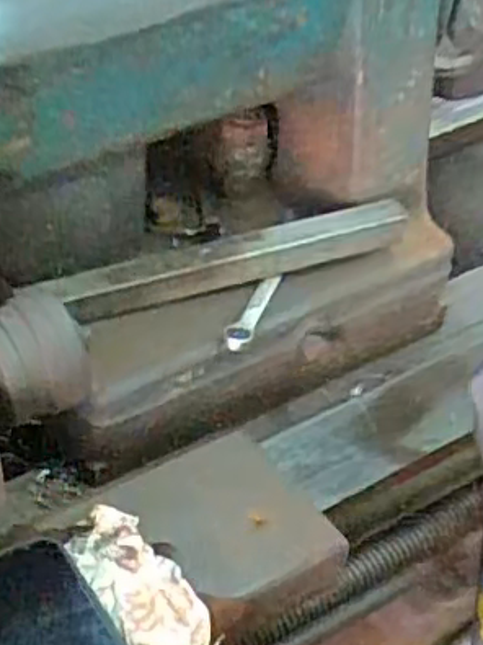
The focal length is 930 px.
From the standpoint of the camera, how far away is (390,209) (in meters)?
0.753

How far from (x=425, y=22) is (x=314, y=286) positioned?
0.680ft

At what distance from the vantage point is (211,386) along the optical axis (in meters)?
0.672

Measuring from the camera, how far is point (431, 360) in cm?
79.1

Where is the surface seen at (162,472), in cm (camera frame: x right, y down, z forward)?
(-5.4, 10.3, 63.0)

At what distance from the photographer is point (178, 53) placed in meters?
0.622

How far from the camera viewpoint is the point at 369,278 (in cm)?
73.6

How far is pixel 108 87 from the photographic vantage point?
602mm

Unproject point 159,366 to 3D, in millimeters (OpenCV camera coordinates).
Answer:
(-58, 31, 650)

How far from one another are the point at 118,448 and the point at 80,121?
22.0 cm

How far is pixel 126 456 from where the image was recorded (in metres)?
0.670

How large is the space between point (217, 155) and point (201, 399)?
0.189 m

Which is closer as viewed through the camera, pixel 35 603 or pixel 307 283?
pixel 35 603

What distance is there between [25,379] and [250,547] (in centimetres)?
20.2

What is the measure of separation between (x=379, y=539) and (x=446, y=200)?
0.458m

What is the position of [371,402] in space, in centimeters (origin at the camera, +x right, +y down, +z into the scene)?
(10.1, 6.5, 74.9)

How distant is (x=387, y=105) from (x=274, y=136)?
8.3 cm

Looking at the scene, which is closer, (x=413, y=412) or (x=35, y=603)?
(x=35, y=603)

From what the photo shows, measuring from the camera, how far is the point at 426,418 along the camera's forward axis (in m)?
0.752

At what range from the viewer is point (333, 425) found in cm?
72.4
